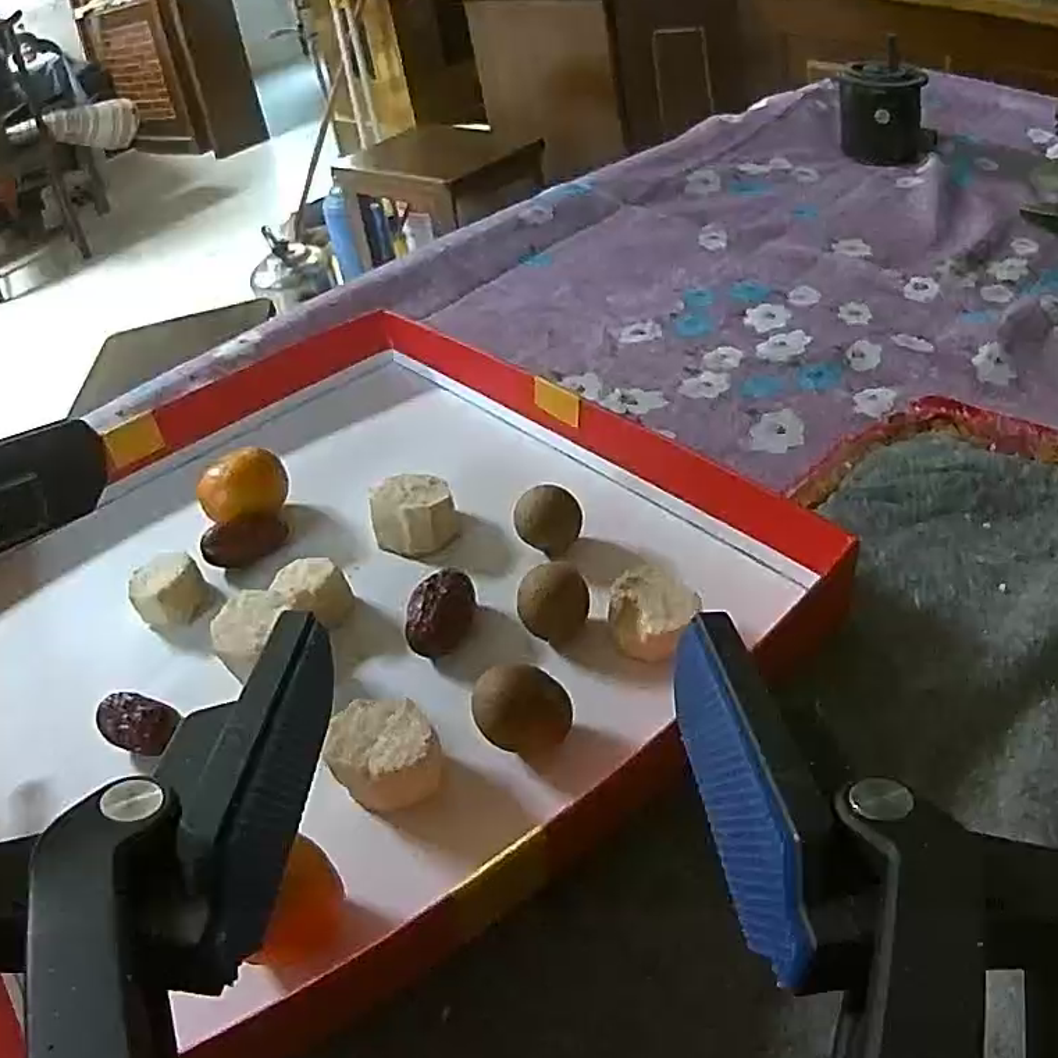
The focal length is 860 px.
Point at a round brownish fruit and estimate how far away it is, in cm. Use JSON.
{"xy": [524, 706], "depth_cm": 20.4}
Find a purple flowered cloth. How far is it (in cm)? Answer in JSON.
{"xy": [748, 292], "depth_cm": 41.4}
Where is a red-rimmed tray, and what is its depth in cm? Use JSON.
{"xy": [370, 399], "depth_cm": 38.1}
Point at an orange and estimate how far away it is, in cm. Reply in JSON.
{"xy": [246, 481], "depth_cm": 29.8}
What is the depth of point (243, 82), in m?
3.577
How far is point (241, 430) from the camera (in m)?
0.375
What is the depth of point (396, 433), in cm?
35.5
